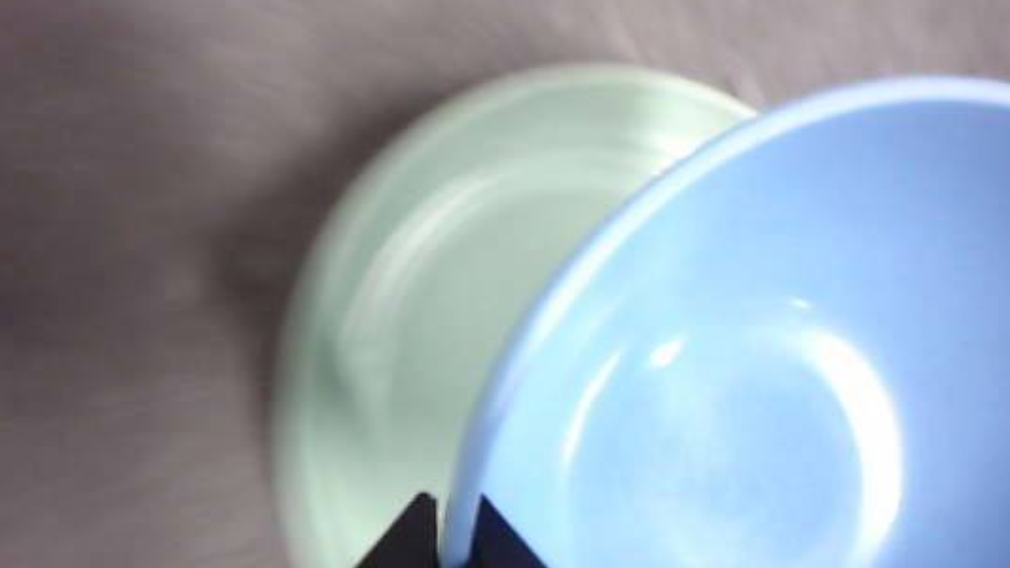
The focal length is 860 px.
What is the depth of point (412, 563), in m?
0.10
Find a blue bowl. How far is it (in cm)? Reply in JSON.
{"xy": [760, 425], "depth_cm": 15.7}
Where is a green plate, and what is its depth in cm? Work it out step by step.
Location: (448, 235)
Opposite edges: (277, 492), (618, 66)
Size in the image = √((618 - 277)² + (492 - 66)²) = 546 px
Physical size ≈ 15.3 cm
Depth = focal length · physical size / size in the image = 860 · 15.3 / 546 = 24.1 cm
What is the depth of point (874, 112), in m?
0.11
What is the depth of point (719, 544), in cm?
15.7
